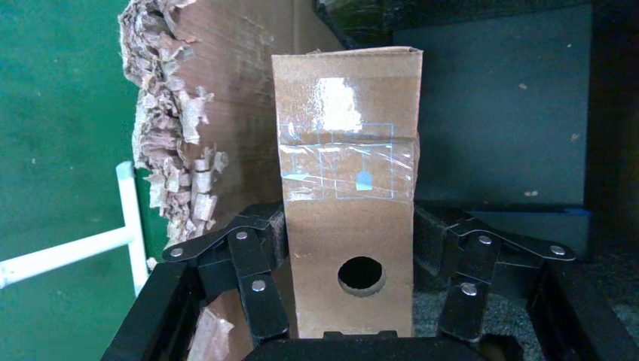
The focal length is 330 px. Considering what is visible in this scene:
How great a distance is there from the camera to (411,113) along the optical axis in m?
0.125

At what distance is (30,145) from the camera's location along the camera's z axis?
0.423 meters

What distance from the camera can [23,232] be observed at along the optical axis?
0.467 metres

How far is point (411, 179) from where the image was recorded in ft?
0.435

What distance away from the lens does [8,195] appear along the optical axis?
1.496 ft

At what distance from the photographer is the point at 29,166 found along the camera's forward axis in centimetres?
43.3
